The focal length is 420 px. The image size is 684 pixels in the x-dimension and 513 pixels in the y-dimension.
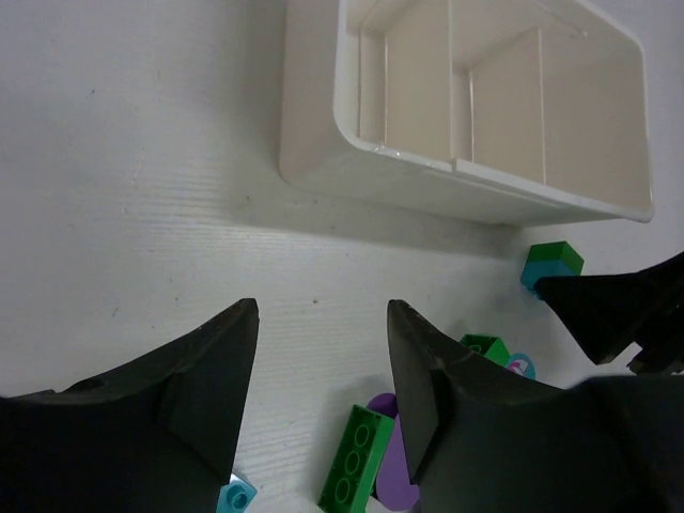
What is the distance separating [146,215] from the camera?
0.214 metres

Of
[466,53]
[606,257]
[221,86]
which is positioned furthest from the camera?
[606,257]

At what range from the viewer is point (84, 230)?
19.9 centimetres

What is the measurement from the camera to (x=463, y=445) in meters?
0.068

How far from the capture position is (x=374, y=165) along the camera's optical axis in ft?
0.641

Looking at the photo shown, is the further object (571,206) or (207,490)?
(571,206)

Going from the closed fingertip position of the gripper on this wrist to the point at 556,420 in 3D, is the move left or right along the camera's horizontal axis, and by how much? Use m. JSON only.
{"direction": "right", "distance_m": 0.029}

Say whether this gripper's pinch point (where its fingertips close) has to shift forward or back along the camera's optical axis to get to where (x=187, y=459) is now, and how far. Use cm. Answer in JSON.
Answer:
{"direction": "back", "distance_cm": 6.9}

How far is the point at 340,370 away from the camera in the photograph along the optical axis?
26.4cm

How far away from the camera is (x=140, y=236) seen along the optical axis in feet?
0.693

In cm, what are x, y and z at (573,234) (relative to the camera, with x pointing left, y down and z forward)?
(-22.6, -2.8, 41.0)

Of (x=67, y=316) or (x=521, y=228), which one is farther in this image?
(x=521, y=228)

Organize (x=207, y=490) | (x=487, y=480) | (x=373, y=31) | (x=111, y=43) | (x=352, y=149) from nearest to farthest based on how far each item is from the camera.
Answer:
(x=487, y=480)
(x=207, y=490)
(x=352, y=149)
(x=111, y=43)
(x=373, y=31)

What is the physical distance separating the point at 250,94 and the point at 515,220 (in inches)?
8.40

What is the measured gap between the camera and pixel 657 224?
505 millimetres

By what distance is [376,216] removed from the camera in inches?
11.32

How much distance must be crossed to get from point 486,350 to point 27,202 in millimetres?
283

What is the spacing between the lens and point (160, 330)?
0.212m

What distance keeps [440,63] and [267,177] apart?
0.397 ft

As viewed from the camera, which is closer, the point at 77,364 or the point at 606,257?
the point at 77,364

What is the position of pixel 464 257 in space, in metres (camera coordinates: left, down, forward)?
(-0.094, -0.004, 0.329)

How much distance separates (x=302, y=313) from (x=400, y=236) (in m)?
0.092

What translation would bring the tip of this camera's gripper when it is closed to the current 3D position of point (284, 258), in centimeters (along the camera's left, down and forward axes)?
(3.0, -1.9, 10.1)

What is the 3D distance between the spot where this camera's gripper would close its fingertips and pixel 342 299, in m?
0.120

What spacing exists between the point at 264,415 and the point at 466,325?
17.0cm

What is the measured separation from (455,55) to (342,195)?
0.504ft

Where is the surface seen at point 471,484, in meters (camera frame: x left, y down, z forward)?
(-0.021, 0.036, 0.068)
